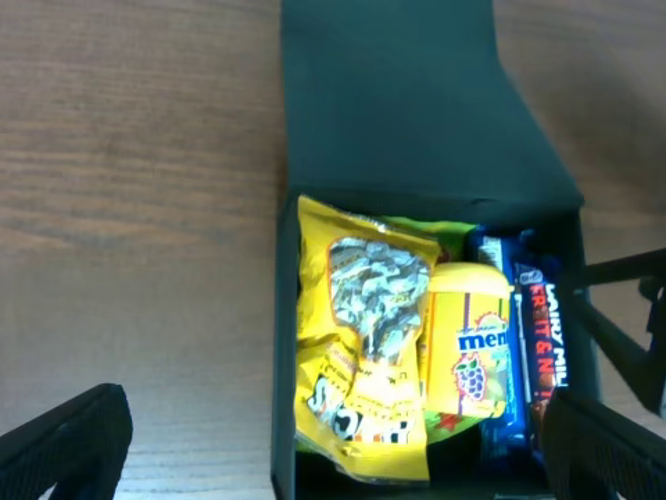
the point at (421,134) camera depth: 12 inches.
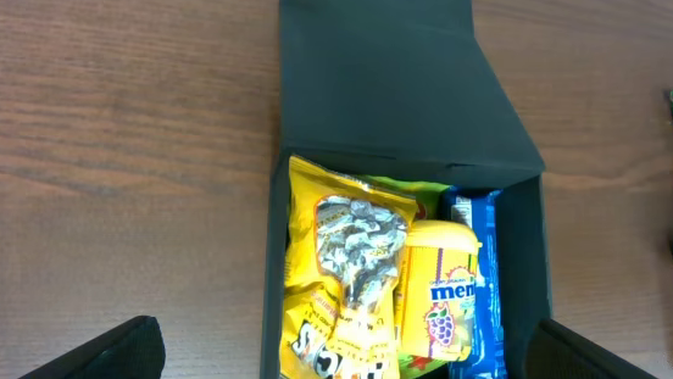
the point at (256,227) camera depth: 12 inches.
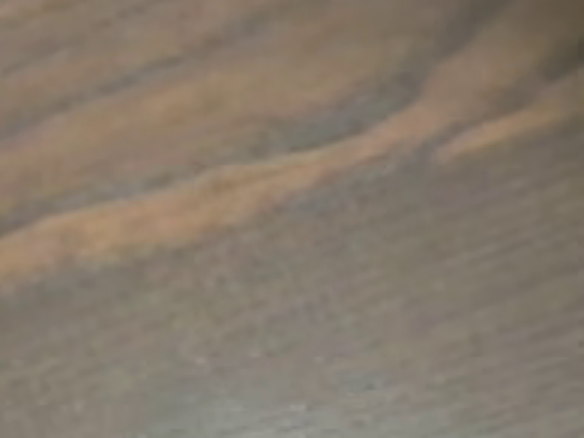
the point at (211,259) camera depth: 10 inches.
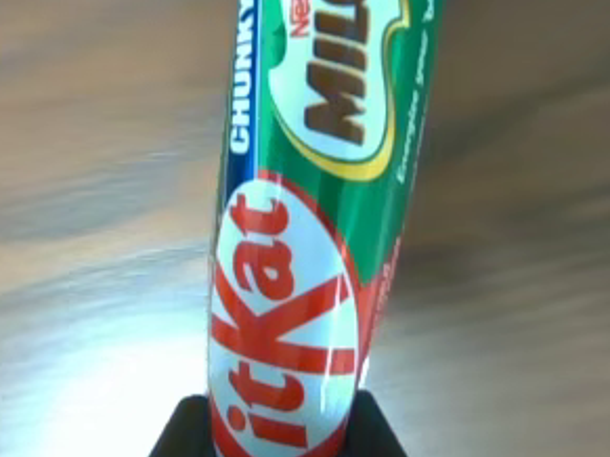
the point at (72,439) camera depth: 6 inches.
